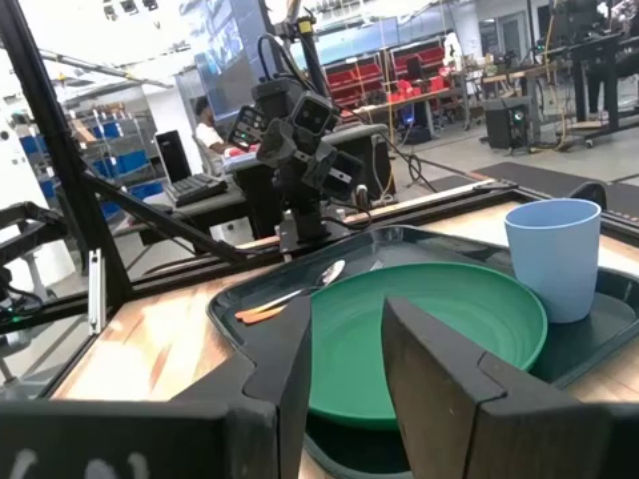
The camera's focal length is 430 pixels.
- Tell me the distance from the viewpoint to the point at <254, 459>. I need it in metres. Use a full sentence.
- The estimated depth of the point at <254, 459> from the camera is 0.046 metres.
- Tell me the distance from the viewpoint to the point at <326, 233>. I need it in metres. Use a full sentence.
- The estimated depth of the point at <326, 233> from the camera is 0.791 metres.
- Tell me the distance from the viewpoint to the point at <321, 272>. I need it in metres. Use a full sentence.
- The estimated depth of the point at <321, 272> from the camera is 0.696 metres.
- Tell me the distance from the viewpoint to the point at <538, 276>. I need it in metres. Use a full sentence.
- The estimated depth of the point at <538, 276> from the camera is 0.401 metres.
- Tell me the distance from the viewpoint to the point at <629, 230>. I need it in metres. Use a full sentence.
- The estimated depth of the point at <629, 230> from the camera is 0.533 metres.
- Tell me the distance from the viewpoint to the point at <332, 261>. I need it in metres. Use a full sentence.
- The estimated depth of the point at <332, 261> from the camera is 0.721 metres.
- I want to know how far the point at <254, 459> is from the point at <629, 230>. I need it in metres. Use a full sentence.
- Measured point to point, the point at <254, 459> and the point at <629, 230> are 0.623 metres apart.
